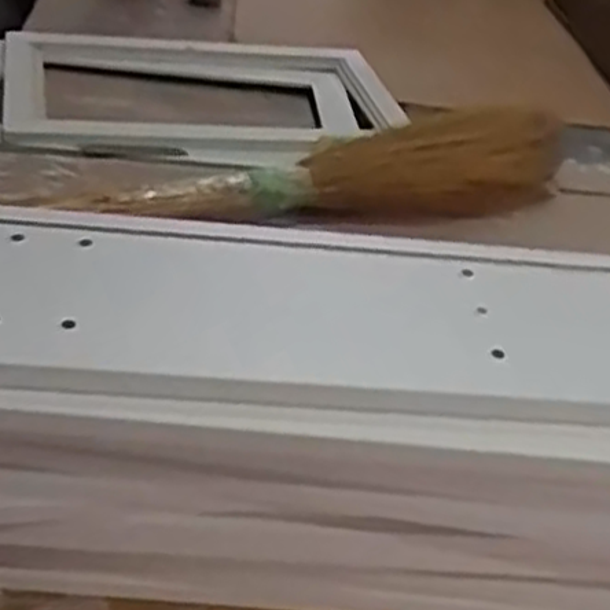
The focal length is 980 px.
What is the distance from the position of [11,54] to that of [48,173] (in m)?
0.230

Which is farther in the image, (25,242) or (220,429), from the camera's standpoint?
(25,242)

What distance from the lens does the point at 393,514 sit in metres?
0.464

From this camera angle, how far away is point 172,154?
3.014 feet

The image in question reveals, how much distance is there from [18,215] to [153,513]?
0.158 meters

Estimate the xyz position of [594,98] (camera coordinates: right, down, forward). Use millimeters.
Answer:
(358, -256, 1218)

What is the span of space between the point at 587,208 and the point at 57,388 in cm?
67.9

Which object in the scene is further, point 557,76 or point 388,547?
point 557,76

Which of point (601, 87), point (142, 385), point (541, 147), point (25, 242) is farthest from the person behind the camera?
point (601, 87)

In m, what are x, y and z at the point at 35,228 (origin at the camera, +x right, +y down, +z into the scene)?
(-0.131, -0.037, 0.472)

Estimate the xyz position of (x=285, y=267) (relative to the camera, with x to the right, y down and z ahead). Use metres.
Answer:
(-0.010, -0.019, 0.490)

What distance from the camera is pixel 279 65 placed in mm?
1086

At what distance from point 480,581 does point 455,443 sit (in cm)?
12.9

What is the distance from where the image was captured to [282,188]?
83.9cm

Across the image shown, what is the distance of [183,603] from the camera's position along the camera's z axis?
52.8 cm

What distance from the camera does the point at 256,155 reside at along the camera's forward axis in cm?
95.1

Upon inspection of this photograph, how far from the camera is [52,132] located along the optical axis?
897 mm

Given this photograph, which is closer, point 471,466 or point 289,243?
point 471,466

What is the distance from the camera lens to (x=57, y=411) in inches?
15.73

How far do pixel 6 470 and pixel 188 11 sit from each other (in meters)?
0.986

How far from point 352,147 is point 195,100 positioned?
256 mm

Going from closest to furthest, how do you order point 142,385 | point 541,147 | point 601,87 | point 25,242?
point 142,385
point 25,242
point 541,147
point 601,87

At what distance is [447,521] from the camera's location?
46.9 centimetres
